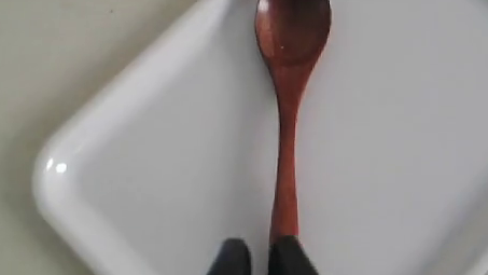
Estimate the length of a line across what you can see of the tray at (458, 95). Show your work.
Actual span ≈ 19.2 cm
Edges: (181, 18), (482, 273)
Apparent span = √((482 − 181)² + (273 − 18)²) = 394 px
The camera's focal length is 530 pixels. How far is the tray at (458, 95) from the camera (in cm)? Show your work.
Depth = focal length × actual span ÷ apparent span = 530 × 19.2 ÷ 394 = 25.8 cm
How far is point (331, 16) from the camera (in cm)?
26.5
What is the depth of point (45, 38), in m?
0.285
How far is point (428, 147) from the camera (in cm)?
26.7
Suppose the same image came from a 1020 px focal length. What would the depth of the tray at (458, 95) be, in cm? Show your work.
Depth = focal length × actual span ÷ apparent span = 1020 × 19.2 ÷ 394 = 49.7 cm
